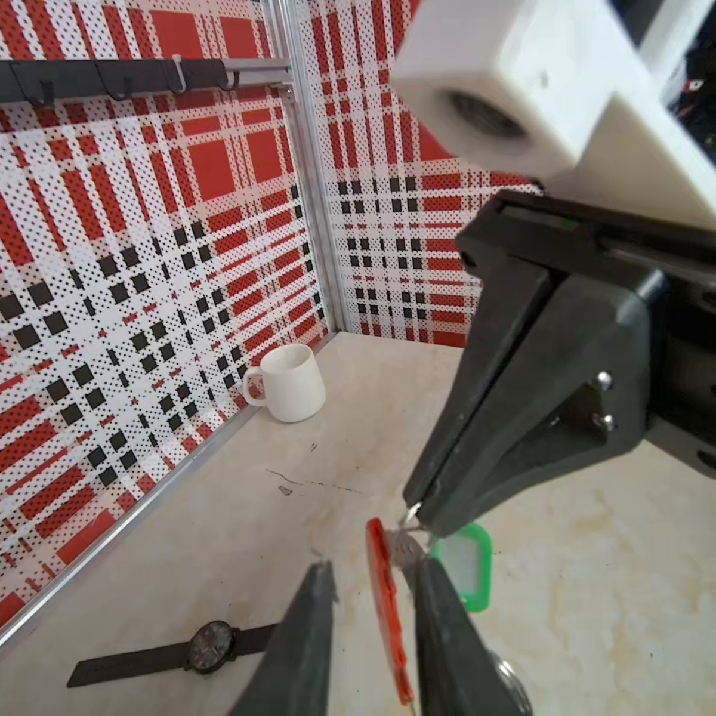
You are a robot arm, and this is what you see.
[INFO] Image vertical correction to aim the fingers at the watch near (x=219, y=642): down
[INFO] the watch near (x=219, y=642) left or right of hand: left
